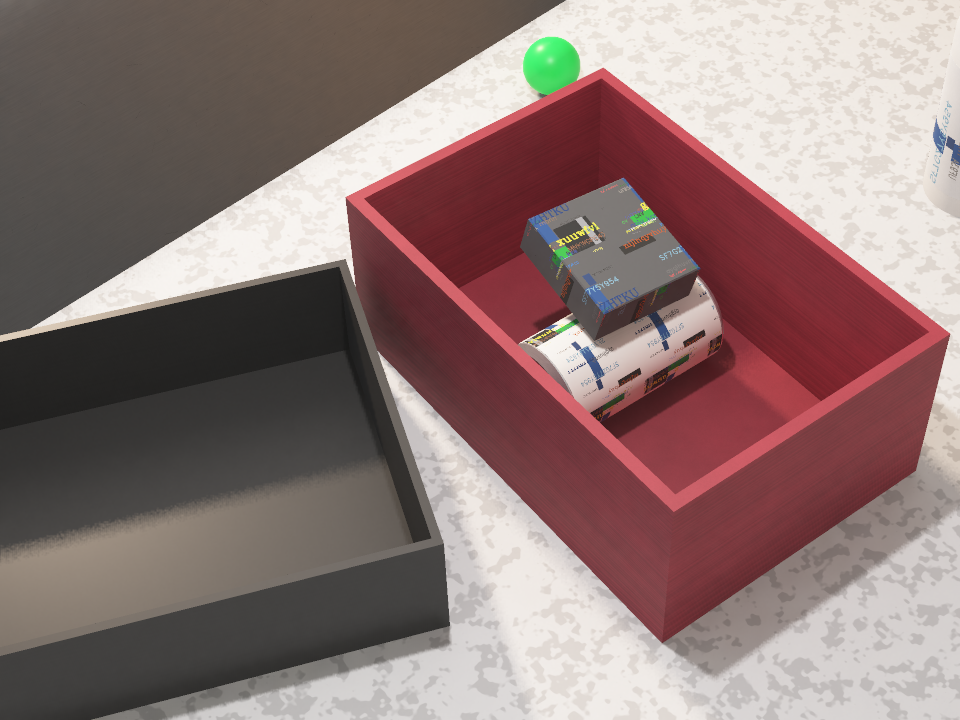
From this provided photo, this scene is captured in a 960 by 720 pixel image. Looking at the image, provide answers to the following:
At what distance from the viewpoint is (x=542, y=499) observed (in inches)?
39.47

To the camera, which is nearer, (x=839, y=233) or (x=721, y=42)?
(x=839, y=233)

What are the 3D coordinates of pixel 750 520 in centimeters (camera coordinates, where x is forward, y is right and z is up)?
(93.2, 14.6, -8.7)

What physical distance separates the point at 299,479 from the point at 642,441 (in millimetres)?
210

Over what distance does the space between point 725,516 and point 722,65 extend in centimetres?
49.9

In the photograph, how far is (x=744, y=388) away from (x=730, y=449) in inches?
2.00

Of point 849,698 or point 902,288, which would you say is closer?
point 849,698

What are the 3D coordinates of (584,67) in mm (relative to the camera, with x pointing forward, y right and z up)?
(1305, 79, 221)

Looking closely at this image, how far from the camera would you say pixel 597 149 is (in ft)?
3.766

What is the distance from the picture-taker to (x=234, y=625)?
2.989 feet

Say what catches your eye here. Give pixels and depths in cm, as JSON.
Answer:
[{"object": "ball", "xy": [551, 64], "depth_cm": 125.2}]

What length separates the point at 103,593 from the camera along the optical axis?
988 millimetres

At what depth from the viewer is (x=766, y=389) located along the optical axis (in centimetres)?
107.8

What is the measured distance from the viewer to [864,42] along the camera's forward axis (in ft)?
4.316

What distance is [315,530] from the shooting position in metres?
1.014

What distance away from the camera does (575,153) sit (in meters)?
1.136

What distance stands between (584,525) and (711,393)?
0.508 feet

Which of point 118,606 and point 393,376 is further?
point 393,376
